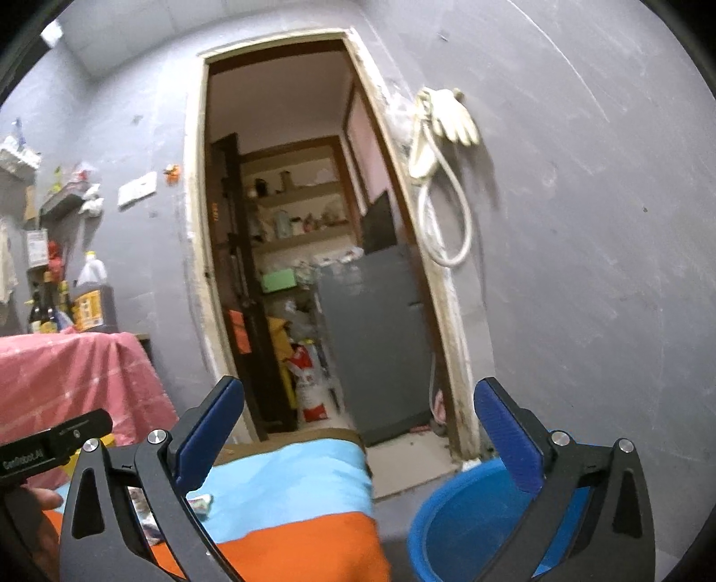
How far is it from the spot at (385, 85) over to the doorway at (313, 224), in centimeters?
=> 135.9
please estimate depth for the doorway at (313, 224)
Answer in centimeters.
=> 209.3
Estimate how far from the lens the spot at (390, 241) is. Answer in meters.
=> 1.292
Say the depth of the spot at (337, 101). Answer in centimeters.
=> 176.3
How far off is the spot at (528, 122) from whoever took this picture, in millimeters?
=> 418
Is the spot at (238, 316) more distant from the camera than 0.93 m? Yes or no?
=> Yes
